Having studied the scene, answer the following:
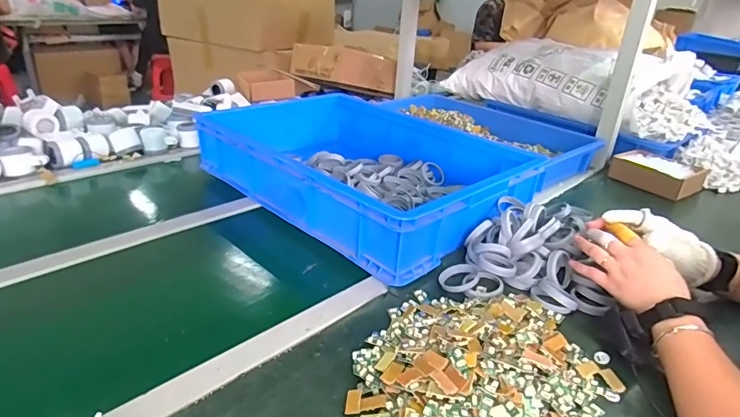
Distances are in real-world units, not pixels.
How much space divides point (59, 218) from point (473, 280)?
0.861m

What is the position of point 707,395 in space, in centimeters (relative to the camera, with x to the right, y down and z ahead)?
(32.8, 18.1, 45.9)

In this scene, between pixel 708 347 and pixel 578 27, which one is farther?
pixel 578 27

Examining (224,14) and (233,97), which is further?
(224,14)

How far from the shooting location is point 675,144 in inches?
44.39

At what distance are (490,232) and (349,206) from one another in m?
0.234

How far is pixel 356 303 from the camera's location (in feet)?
2.102

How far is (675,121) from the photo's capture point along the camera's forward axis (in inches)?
45.32

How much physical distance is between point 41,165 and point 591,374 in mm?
1028

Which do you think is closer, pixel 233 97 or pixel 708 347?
pixel 708 347

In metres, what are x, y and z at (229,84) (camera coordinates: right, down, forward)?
(-0.402, -0.353, 1.348)

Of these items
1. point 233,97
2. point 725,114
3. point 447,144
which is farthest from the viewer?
point 725,114

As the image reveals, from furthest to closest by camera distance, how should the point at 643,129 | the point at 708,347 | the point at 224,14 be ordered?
the point at 224,14 > the point at 643,129 > the point at 708,347

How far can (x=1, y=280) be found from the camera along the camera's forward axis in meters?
0.627

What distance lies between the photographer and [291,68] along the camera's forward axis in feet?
5.322

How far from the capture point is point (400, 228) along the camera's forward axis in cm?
63.2

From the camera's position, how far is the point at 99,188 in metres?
1.011

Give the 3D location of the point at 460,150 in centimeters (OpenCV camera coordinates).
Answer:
(18.9, -12.0, 98.5)

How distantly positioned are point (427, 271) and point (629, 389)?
0.290m

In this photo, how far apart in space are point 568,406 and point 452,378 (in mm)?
128

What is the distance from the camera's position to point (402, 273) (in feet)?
2.206

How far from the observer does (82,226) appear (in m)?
1.038

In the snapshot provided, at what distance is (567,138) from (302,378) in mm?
1028
